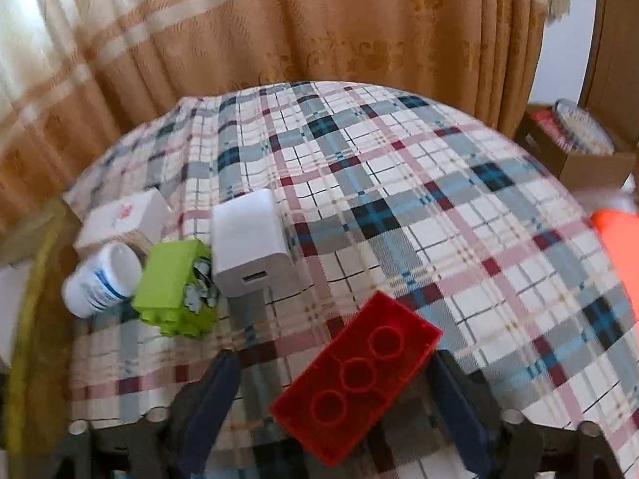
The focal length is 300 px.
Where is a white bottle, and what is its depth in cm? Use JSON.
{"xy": [101, 279], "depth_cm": 13.5}
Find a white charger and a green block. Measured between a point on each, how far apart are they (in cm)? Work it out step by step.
White charger: pixel (249, 242), depth ≈ 14.4 cm
Green block: pixel (177, 287), depth ≈ 12.4 cm
Difference across the image ≈ 3.6 cm
Depth difference = 14.4 - 12.4 = 2.0 cm
Total distance = √(difference across the image² + depth difference²) = √(3.6² + 2.0²) = 4.1 cm
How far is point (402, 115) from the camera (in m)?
0.21
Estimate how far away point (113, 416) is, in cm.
12.2
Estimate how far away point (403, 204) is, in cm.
16.5
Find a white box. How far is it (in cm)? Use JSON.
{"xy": [126, 220], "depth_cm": 16.9}
